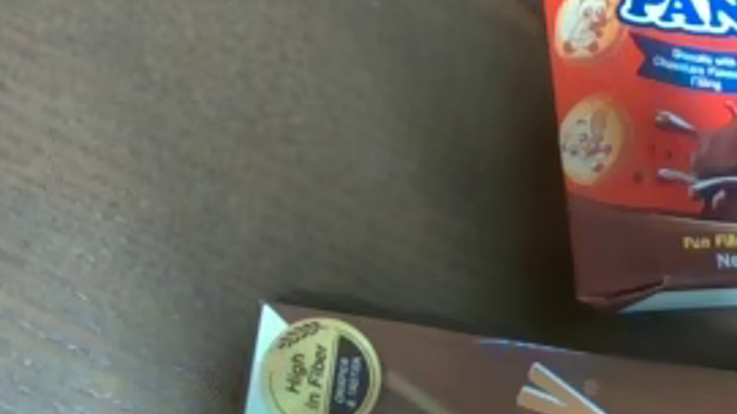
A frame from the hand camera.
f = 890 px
point (246,385) depth estimate ... 18.6 cm
point (341,85) depth estimate ... 23.4 cm
point (91,148) depth estimate ... 21.9 cm
point (140,369) depth estimate ... 20.6 cm
